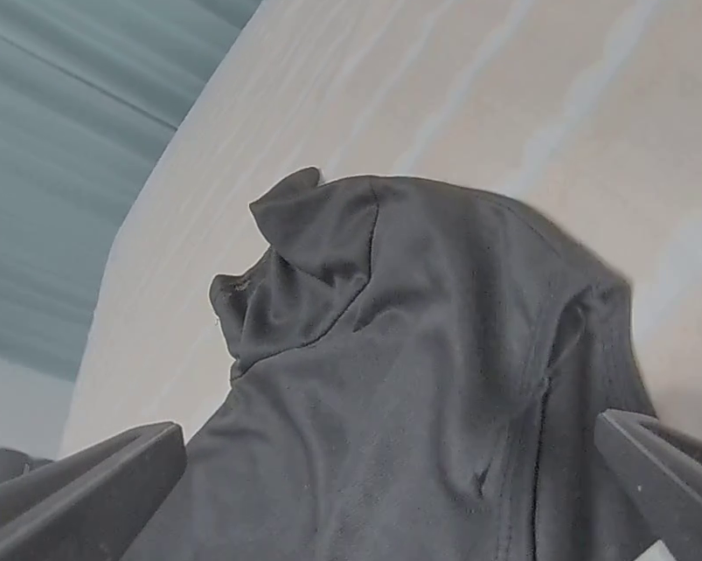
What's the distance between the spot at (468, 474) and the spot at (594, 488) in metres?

about 0.043 meters

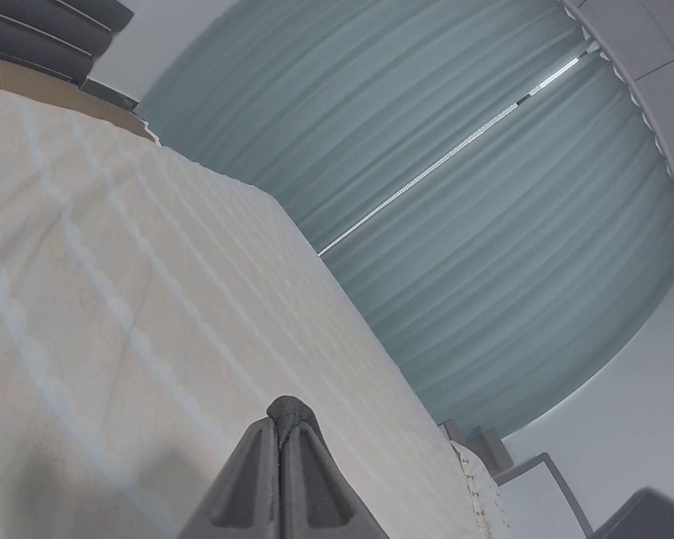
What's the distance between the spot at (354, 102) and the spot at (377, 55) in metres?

about 0.321 meters

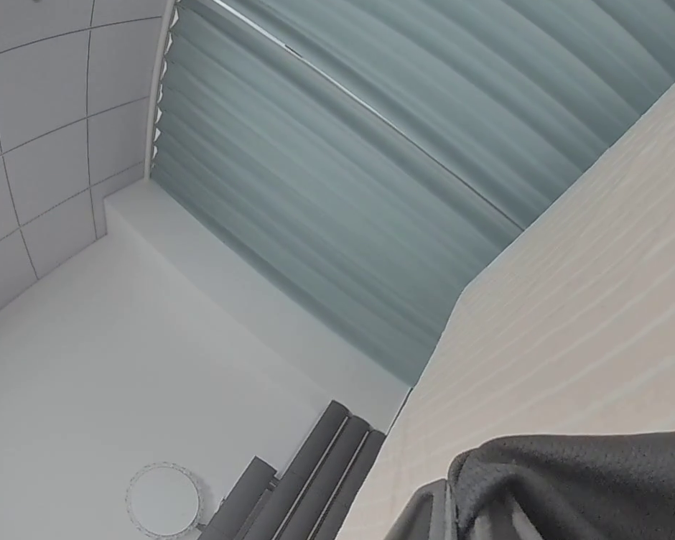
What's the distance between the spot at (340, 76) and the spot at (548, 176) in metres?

about 1.150 meters

